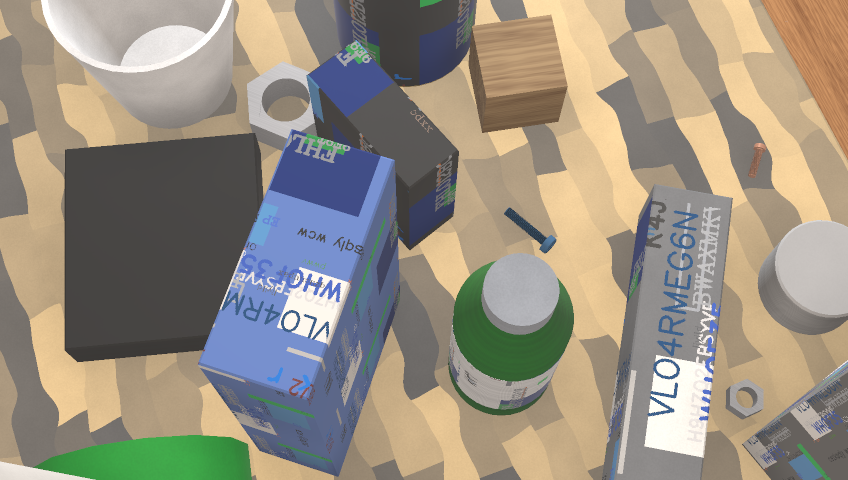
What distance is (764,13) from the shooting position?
651 mm

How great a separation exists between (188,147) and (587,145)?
20.5cm

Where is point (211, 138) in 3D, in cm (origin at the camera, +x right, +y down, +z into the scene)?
(-10.6, -5.1, 59.6)

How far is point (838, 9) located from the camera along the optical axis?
1635 mm

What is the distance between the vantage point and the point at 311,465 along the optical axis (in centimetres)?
55.6

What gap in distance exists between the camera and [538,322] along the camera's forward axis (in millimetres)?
463

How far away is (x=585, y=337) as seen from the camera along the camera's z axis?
58.9cm

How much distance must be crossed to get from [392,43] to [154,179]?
0.444 feet

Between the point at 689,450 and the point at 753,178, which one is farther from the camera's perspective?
the point at 753,178

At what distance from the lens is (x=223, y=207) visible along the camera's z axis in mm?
584

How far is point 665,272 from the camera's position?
0.554 meters

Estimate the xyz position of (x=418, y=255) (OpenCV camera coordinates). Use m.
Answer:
(-0.003, 0.008, 0.602)

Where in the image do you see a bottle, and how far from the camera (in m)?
(508, 334), 0.479 m

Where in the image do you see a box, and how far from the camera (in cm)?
(154,241), 57.8 cm

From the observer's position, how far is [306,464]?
55.8cm

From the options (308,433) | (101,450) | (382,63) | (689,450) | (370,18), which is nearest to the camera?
(101,450)

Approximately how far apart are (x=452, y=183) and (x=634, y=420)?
0.138 meters

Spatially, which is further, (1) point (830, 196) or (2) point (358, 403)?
(1) point (830, 196)

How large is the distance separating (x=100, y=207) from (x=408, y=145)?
6.38 inches
